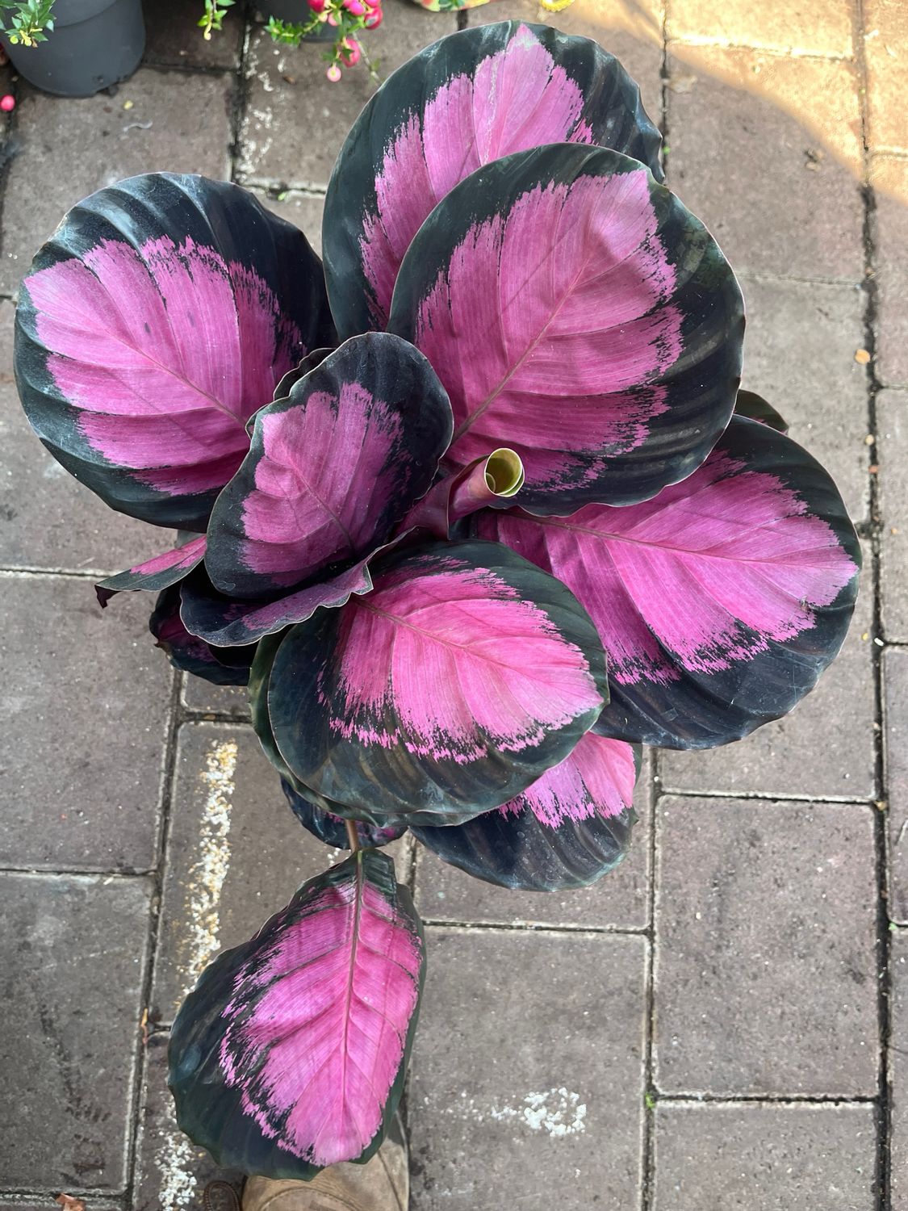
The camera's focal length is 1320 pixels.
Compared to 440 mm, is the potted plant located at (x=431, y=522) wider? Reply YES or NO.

NO

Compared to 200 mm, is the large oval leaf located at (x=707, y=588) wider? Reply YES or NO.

NO

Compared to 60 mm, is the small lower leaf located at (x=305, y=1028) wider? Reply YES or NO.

YES

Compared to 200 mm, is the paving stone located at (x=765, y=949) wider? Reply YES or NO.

NO

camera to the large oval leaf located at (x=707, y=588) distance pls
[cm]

approx. 57.1 cm

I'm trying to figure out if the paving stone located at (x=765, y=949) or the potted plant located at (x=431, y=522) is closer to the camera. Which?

the potted plant

